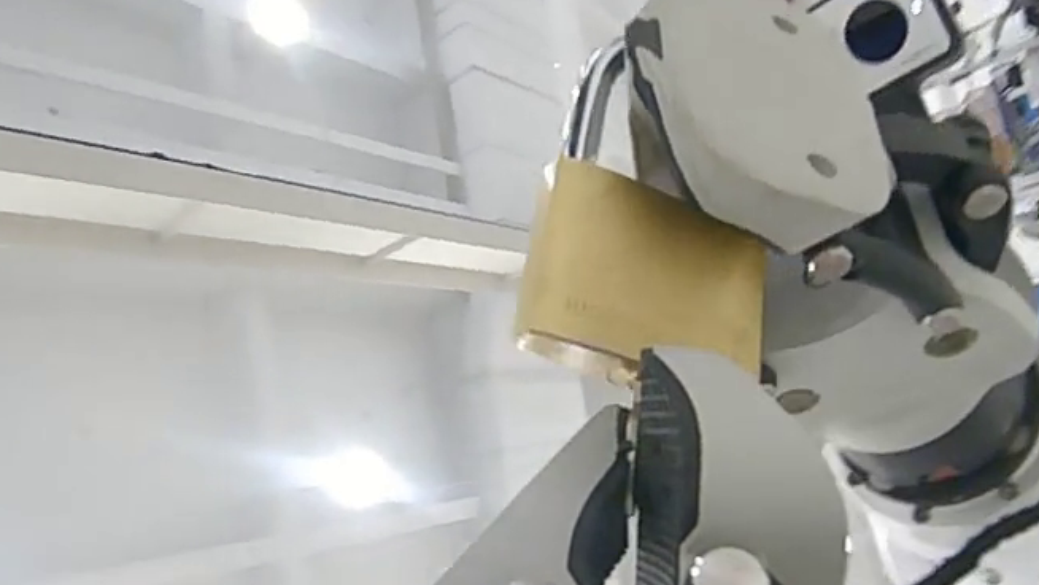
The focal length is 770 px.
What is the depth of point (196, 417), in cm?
286.2
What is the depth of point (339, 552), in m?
3.172
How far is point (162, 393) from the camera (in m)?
2.786
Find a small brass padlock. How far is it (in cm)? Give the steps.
Location: (625, 267)
Edge pixels: (529, 249), (762, 318)
Span in pixels = sqrt((762 - 529)**2 + (318 - 249)**2) = 243 px
Real span ~ 4.6 cm
Depth = focal length * real span / span in pixels = 770 * 4.6 / 243 = 14.6 cm
